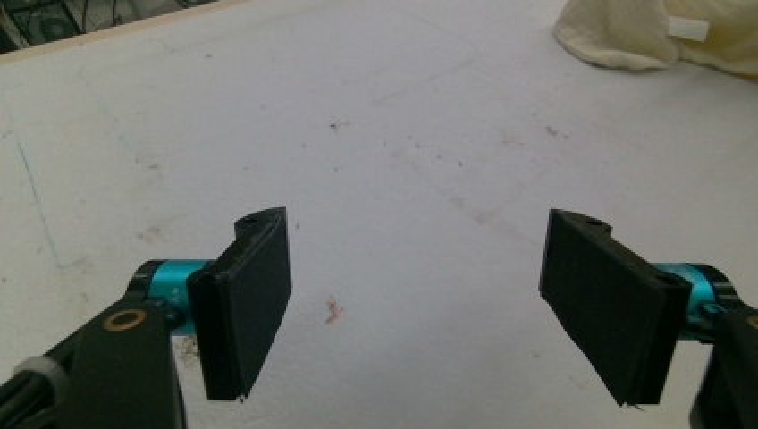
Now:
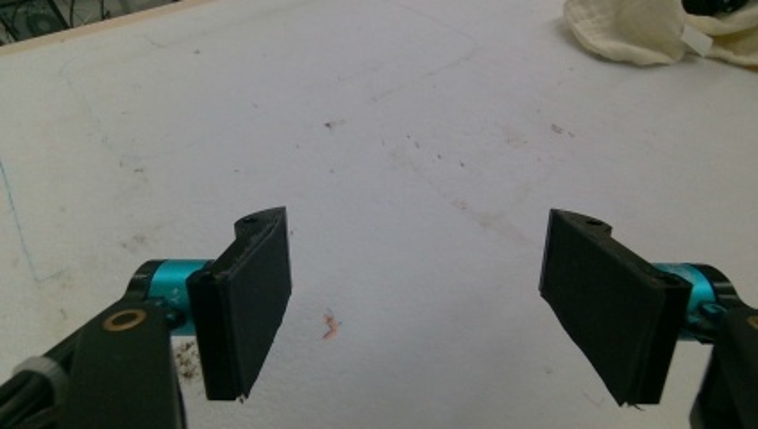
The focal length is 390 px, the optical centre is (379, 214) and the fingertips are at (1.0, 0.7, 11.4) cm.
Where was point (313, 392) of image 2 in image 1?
[316, 371]
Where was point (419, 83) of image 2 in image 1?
[420, 87]
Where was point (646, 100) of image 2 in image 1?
[639, 105]
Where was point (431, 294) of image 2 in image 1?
[429, 284]
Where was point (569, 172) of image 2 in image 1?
[563, 172]
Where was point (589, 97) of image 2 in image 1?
[583, 102]
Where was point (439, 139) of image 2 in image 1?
[439, 140]
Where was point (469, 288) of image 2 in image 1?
[464, 279]
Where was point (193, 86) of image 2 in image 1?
[205, 88]
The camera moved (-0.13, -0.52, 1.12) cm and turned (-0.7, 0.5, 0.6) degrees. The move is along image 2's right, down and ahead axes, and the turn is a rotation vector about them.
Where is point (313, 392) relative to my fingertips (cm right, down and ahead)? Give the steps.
Same point in image 1: (316, 371)
Lens distortion: small
Corrected for the turn = (316, 371) rotated by (0.7, -0.5, -0.6) degrees = (314, 366)
Disparity in y = 366 - 392 = -26 px
Pixels from centre = 366 - 214 = 152 px
Depth = (focal length × move down - pixels from centre × move ahead) / disparity = (390 × (-0.52) - 152 × 1.12) / (-26) = (-202.8 - 170.24) / (-26) = -373.04 / (-26) = 14.3 cm
Right of the camera = (x - centre x) × depth / focal length = (313 - 379) × 14.3 / 390 = -2.4 cm
Down from the camera = (y - centre y) × depth / focal length = (392 - 214) × 14.3 / 390 = 6.5 cm
Offset = (right, down, depth) - fingertips = (-2.4, 6.5, 14.3) - (1.0, 0.7, 11.4) = (-3.4, 5.8, 2.9) cm
Between the fingers? no
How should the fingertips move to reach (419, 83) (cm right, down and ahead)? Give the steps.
Same point in image 1: (420, 87)
Lens distortion: small
Corrected for the turn = (420, 87) rotated by (0.7, -0.5, -0.6) degrees = (415, 81)
Disparity in x = 415 - 419 = -4 px, too small to triangulate
Depth by eye ≈ 28.7 cm
Right of the camera = (x - centre x) × depth / focal length = (419 - 379) × 28.7 / 390 = 2.9 cm
Down from the camera = (y - centre y) × depth / focal length = (83 - 214) × 28.7 / 390 = -9.6 cm
Offset = (right, down, depth) - fingertips = (2.9, -9.6, 28.7) - (1.0, 0.7, 11.4) = (1.9, -10.3, 17.3) cm
Between the fingers? no
